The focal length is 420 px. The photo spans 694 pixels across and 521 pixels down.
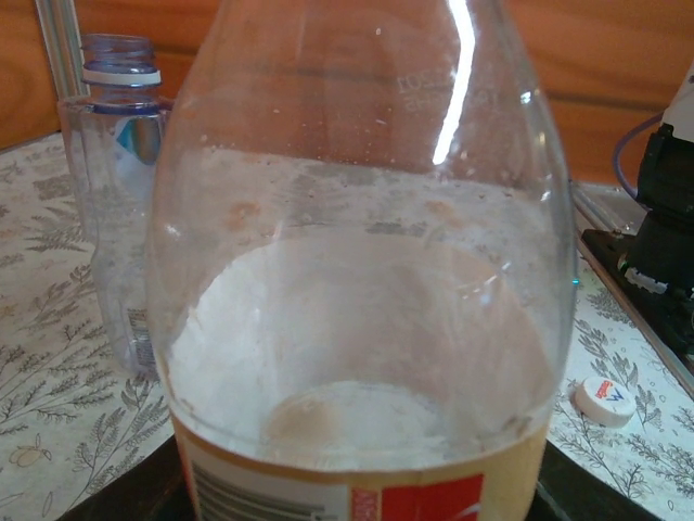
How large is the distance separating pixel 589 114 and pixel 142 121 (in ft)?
2.148

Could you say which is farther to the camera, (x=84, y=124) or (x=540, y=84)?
(x=540, y=84)

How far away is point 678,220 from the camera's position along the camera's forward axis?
1.166 ft

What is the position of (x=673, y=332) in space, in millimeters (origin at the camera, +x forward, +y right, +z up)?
(332, 259, -58)

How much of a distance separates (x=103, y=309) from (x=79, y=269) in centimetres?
13.6

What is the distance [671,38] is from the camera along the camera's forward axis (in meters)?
0.573

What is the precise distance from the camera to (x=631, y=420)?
0.869 ft

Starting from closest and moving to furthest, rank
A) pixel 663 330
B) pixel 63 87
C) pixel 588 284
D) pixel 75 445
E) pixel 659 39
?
pixel 75 445 → pixel 663 330 → pixel 588 284 → pixel 659 39 → pixel 63 87

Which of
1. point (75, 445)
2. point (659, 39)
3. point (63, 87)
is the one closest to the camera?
point (75, 445)

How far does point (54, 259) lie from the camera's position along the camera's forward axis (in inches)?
13.59

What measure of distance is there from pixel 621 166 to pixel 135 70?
0.707m

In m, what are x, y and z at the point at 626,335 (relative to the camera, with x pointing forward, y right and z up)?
(0.340, 0.226, -0.062)

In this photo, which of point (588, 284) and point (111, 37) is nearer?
point (111, 37)

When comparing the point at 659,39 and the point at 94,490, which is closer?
the point at 94,490

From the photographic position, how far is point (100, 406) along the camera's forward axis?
23.3 centimetres

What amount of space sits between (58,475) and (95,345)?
3.55 inches

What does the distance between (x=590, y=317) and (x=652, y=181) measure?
0.416ft

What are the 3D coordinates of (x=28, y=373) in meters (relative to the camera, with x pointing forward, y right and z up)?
(0.246, -0.188, -0.067)

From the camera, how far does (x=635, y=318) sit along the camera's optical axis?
0.362 meters

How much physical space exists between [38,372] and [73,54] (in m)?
0.592

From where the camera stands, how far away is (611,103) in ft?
2.034

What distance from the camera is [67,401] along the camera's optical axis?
0.233 m

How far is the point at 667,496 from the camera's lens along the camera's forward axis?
223 millimetres
